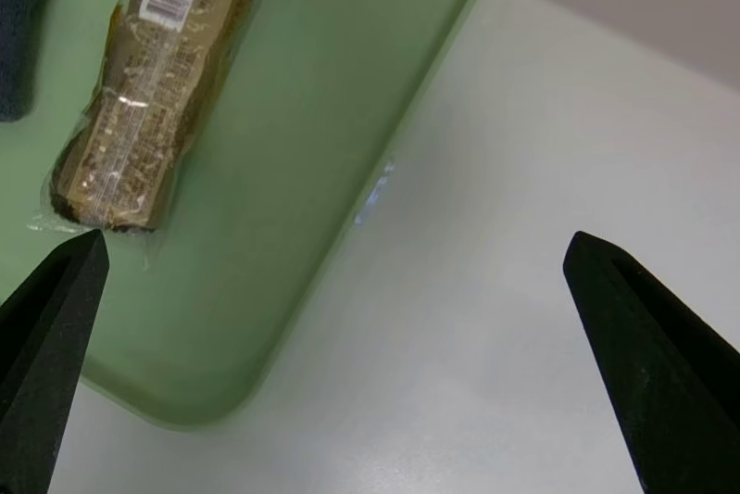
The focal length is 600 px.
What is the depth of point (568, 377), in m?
0.241
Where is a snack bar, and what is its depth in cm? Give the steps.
Position in the image: (147, 117)
Opposite edges: (102, 67), (210, 108)
Span in the image = √((210 − 102)² + (108 − 67)²) = 116 px
Physical span ≈ 4.3 cm
Distance from the camera = focal length × physical span ÷ span in the image = 600 × 4.3 ÷ 116 = 22.2 cm
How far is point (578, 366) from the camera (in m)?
0.240
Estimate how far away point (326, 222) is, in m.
0.248
